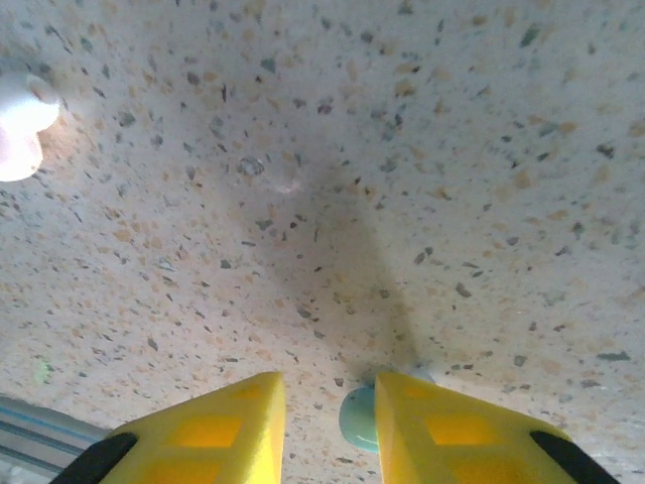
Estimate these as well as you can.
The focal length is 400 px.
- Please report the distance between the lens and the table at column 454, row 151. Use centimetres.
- 6.9 cm, roughly.
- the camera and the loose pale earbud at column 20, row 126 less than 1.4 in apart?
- nope
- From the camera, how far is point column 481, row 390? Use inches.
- Its depth is about 3.8 in.
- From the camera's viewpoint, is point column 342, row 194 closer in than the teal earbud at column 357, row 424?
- yep
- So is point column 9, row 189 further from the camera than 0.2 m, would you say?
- nope
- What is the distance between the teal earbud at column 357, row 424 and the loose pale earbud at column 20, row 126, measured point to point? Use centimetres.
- I get 10.4 cm.
